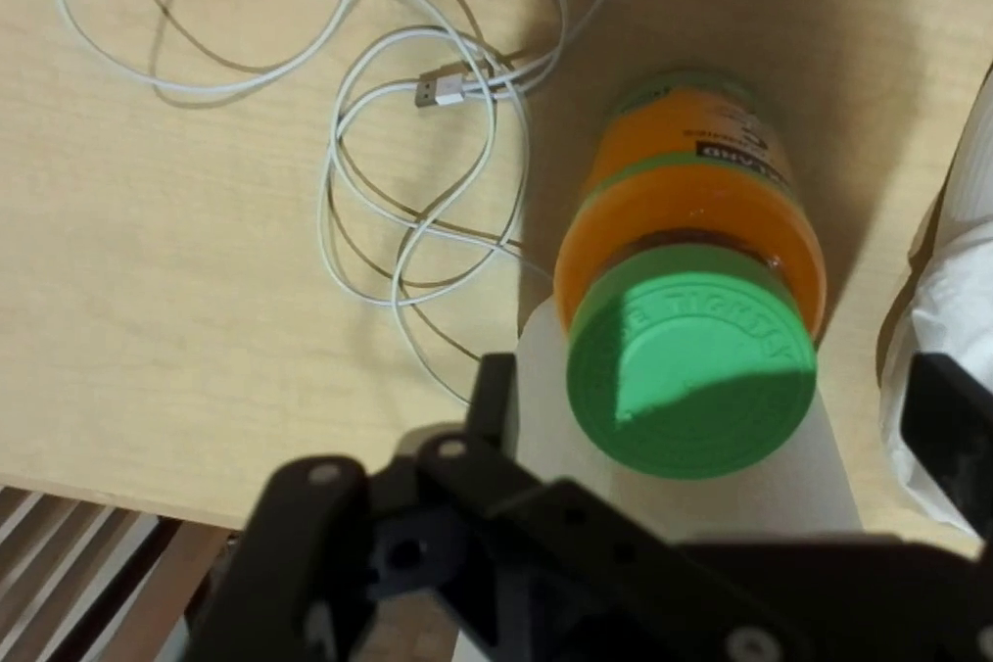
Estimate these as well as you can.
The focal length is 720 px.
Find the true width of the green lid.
approx. 6.7 centimeters

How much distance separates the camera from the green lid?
approx. 19.3 centimeters

